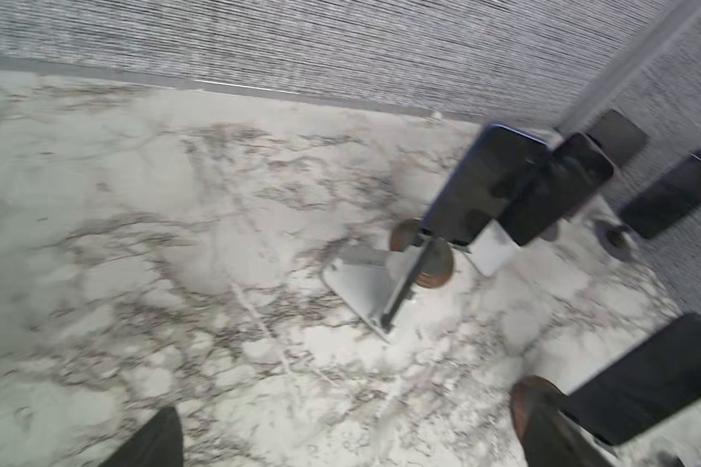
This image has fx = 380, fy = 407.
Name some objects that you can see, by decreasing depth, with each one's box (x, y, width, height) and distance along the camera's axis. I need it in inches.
1. small black stand: [593, 219, 41, 44], 27.2 in
2. black smartphone: [584, 109, 64, 60], 21.1 in
3. brown round wooden base: [389, 219, 65, 69], 18.8 in
4. black smartphone: [498, 133, 117, 113], 18.5 in
5. metal phone stand: [322, 234, 123, 105], 16.9 in
6. black smartphone: [421, 123, 128, 123], 15.7 in

